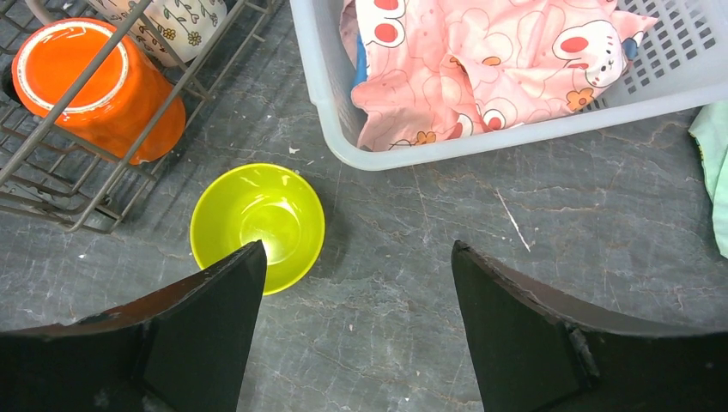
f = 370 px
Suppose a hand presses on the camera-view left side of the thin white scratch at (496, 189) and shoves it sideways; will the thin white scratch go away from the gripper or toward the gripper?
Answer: away from the gripper
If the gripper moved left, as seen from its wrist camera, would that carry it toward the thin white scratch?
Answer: no
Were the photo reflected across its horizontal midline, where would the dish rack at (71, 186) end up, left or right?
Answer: left
